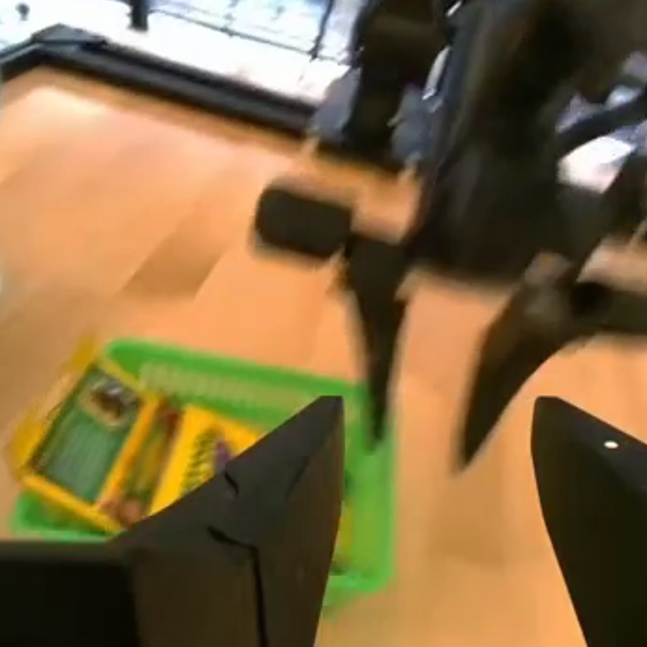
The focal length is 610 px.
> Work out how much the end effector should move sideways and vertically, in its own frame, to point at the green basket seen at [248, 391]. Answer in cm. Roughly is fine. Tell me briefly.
You'd move 8 centimetres to the left and 9 centimetres down.
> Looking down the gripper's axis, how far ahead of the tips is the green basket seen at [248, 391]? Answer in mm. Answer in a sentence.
Measured along the approach axis, the fingertips are short of the green basket seen at [248, 391] by 192 millimetres.
